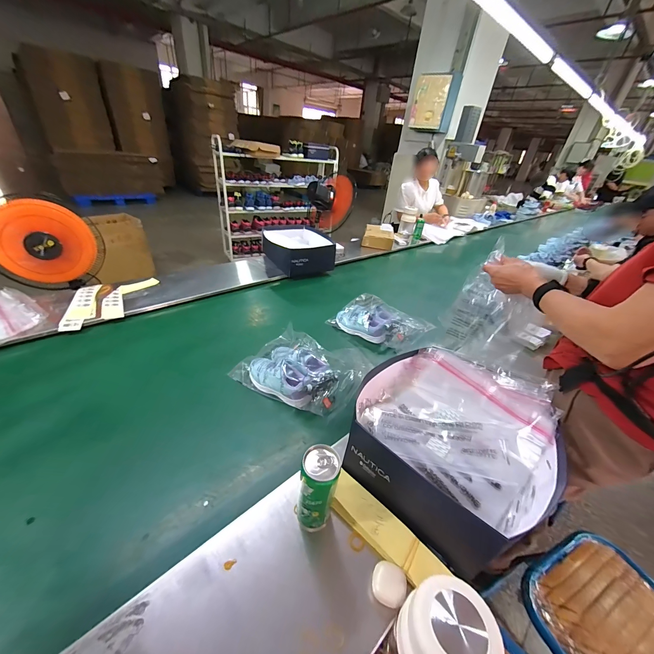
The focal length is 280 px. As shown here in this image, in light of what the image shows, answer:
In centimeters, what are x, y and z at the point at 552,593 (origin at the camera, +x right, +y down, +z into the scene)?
(45.6, 53.9, 55.9)

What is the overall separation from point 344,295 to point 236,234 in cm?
183.5

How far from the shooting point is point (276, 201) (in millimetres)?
2561

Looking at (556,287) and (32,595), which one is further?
(556,287)

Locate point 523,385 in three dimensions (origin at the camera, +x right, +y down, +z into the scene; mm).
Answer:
(399, 120, 562)

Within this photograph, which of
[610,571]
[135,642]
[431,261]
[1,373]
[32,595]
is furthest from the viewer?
[431,261]

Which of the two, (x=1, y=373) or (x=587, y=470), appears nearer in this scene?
(x=587, y=470)

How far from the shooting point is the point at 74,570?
16.08 inches

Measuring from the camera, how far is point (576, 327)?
0.454 m

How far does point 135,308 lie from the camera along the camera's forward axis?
931 millimetres

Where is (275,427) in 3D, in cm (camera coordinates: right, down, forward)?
(-11.6, 22.7, 62.6)

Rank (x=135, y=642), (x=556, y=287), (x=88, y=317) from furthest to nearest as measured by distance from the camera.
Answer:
1. (x=88, y=317)
2. (x=556, y=287)
3. (x=135, y=642)

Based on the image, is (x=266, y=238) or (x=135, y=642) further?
(x=266, y=238)

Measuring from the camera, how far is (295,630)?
35.5 cm

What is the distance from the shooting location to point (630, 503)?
1148mm

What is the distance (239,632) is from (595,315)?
2.187ft

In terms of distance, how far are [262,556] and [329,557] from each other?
135 mm

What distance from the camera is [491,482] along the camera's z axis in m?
0.486

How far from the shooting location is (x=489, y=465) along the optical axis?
20.14 inches

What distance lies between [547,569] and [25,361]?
4.372ft

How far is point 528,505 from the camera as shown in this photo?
0.443m

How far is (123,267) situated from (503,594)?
2.885 metres

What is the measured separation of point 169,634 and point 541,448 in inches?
25.02
